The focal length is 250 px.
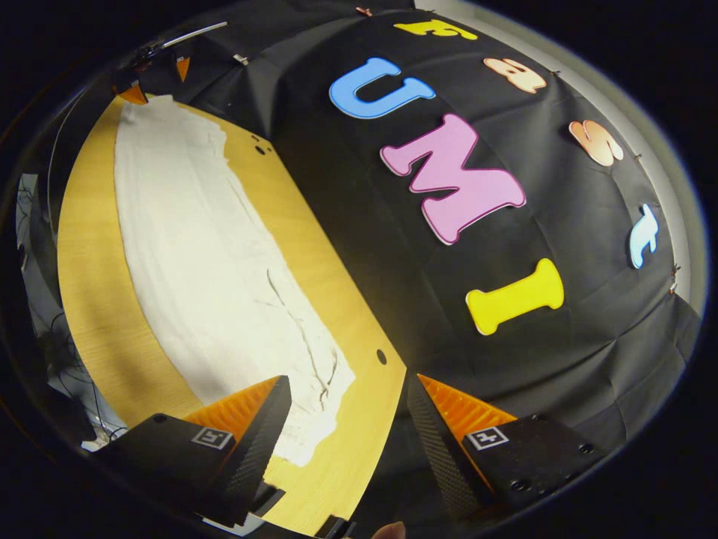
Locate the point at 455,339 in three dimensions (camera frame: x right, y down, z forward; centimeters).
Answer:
(32.8, 26.3, 73.1)

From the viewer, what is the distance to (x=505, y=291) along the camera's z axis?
626mm

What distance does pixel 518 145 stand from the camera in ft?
1.74

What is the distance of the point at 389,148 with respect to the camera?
2.207ft

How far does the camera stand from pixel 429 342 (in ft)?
2.56

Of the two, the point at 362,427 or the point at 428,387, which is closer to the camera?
the point at 428,387

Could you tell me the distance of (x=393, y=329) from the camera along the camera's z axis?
0.83m

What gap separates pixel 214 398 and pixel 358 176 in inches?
30.10

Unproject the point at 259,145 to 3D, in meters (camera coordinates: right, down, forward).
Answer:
(-0.403, -0.591, 0.817)

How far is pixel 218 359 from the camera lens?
24.4 cm

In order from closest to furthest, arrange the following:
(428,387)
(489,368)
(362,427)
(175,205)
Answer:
(428,387) < (175,205) < (362,427) < (489,368)

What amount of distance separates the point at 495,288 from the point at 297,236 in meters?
0.61

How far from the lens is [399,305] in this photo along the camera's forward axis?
794 millimetres

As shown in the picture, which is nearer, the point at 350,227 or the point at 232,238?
the point at 232,238

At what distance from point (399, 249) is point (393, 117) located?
1.682 ft

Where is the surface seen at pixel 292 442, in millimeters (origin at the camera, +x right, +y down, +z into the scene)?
(-89, 273, 242)

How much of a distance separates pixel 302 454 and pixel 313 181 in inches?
34.65

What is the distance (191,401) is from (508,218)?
0.81 m

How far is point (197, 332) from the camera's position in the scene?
23.8 centimetres

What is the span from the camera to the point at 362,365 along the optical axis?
0.56 meters

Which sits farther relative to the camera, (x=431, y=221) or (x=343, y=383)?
(x=431, y=221)

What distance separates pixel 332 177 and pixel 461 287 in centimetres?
59.6

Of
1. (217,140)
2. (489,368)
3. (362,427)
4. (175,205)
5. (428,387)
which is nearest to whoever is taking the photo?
(428,387)
